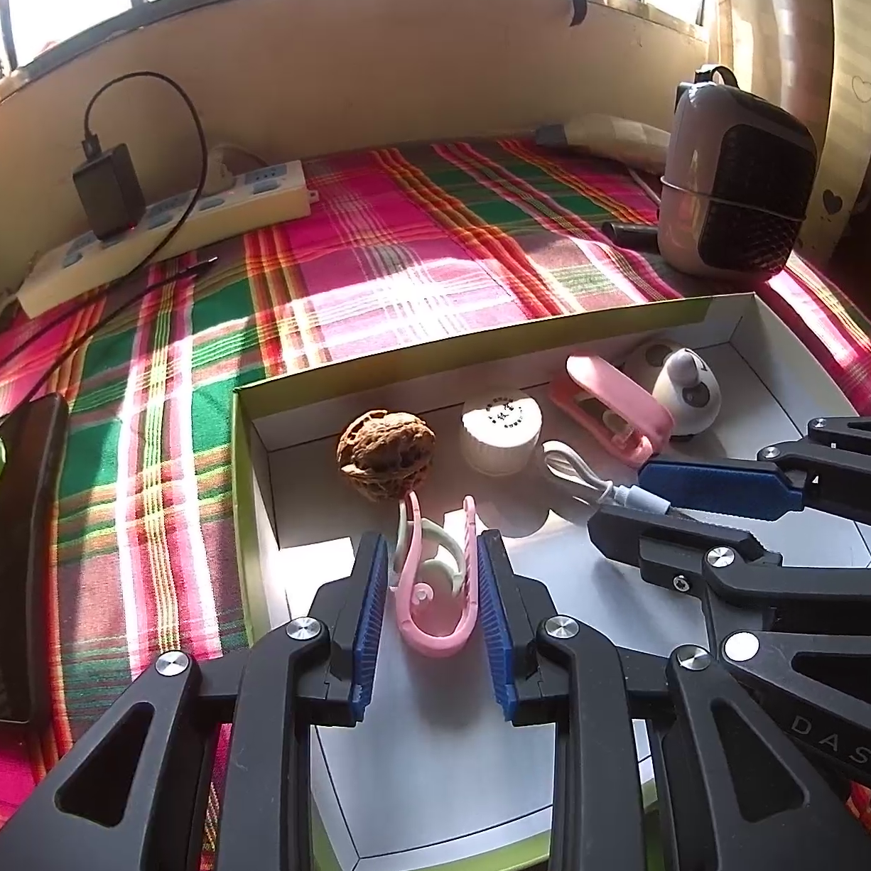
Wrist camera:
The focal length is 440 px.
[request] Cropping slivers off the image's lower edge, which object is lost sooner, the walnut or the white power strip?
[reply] The walnut.
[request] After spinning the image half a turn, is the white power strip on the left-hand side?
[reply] No.
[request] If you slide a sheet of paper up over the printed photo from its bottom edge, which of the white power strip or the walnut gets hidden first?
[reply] The walnut.
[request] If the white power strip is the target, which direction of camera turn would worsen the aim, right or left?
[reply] Right.
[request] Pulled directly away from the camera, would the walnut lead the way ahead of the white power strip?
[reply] No.
